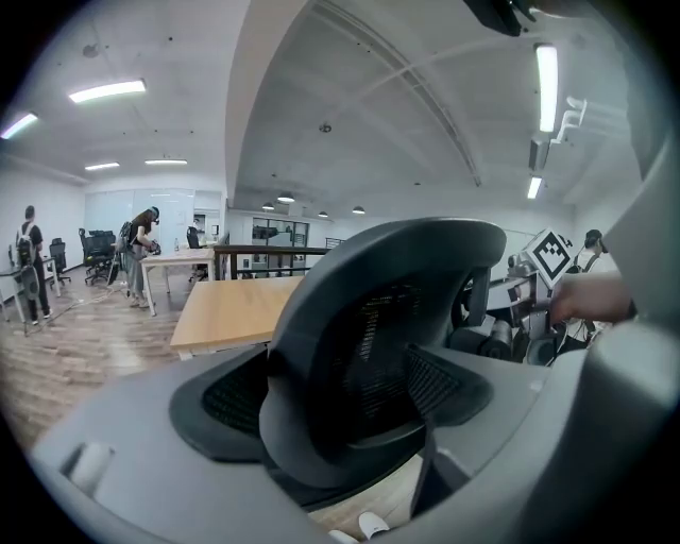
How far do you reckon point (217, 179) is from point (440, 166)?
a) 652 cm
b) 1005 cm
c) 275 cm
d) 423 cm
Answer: a
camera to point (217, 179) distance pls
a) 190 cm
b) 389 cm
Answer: b
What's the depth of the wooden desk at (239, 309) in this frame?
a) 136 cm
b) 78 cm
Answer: b
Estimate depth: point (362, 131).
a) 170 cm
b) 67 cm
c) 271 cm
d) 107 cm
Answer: c
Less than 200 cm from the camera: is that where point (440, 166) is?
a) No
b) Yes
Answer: a
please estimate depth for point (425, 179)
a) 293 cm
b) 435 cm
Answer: b
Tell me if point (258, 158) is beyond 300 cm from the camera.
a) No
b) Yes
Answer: b
